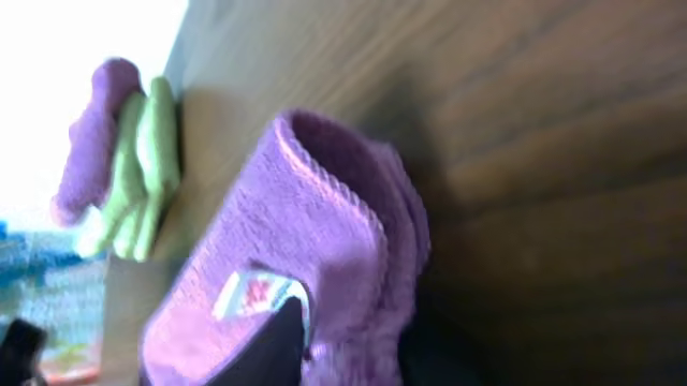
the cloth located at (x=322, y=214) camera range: 8.7 centimeters
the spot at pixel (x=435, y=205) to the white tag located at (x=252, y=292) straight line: 6.1 centimeters
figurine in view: NO
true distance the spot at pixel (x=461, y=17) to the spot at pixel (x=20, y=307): 115.5 centimeters
